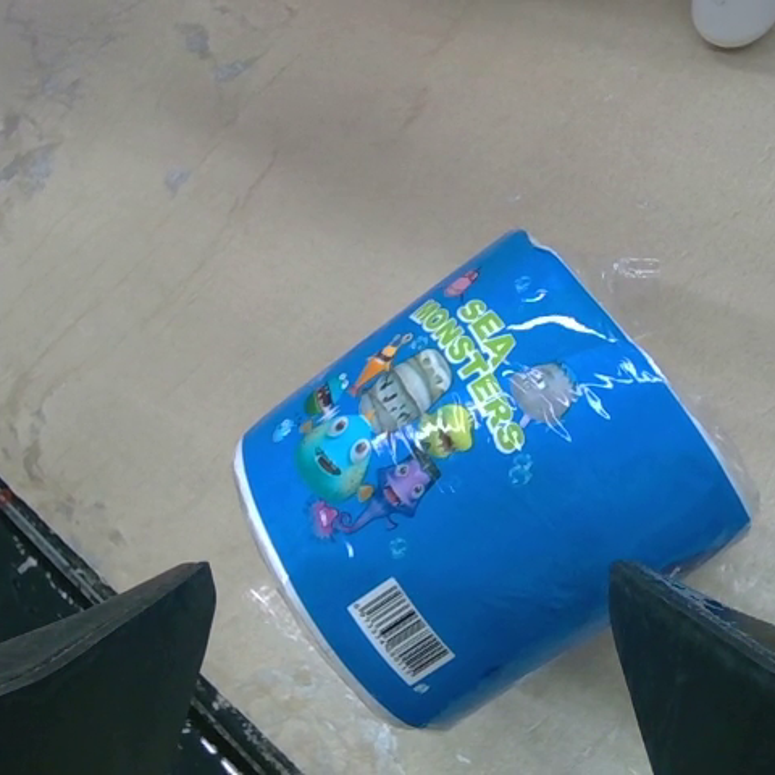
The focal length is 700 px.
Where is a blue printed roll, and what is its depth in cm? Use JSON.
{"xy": [486, 460], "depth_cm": 16.0}
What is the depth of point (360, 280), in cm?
31.5
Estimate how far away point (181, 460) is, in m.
0.322
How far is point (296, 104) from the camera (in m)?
0.359
